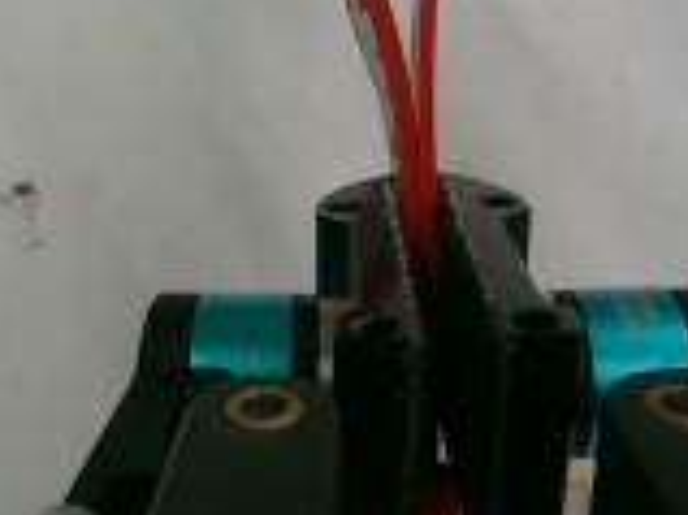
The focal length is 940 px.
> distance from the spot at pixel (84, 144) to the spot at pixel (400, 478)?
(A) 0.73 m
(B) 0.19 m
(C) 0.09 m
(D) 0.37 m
C
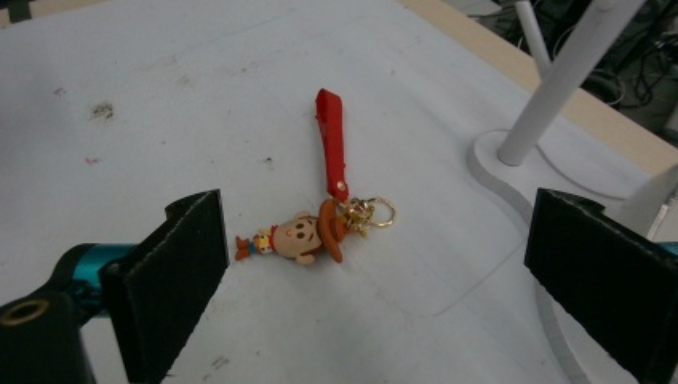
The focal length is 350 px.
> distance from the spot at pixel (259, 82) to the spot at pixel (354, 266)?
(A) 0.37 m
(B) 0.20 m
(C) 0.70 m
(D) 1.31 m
B
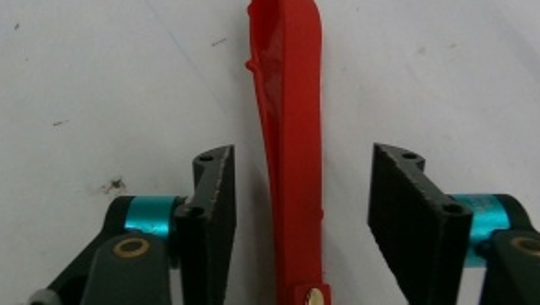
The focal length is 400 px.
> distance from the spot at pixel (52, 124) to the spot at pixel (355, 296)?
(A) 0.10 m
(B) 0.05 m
A
